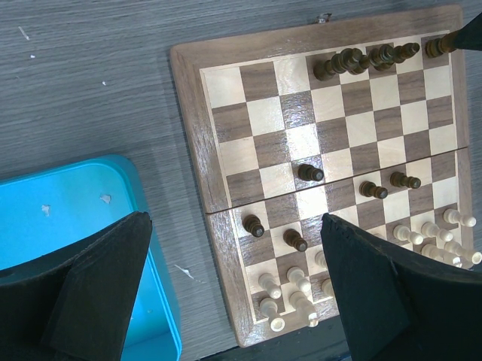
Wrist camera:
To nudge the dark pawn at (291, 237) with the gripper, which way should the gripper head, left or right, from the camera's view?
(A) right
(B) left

A

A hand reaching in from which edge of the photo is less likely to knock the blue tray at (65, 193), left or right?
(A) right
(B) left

A

